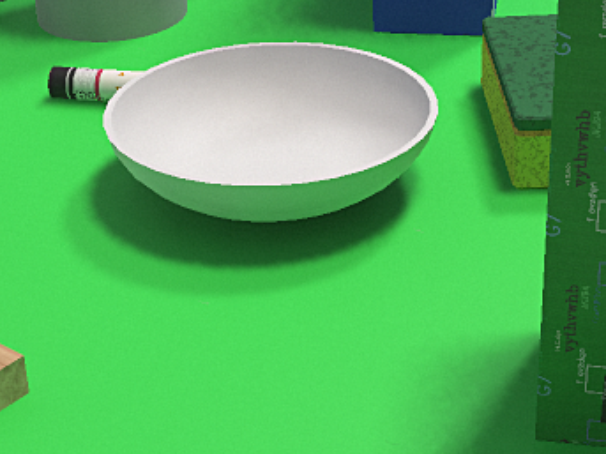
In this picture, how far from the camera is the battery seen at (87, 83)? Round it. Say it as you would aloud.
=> sixty-nine centimetres
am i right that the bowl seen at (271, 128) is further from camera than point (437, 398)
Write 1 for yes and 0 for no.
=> 1
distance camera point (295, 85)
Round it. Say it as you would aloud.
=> sixty-six centimetres
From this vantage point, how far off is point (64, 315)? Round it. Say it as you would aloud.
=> fifty-four centimetres
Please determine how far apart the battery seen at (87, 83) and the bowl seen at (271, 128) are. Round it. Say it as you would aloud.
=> nine centimetres
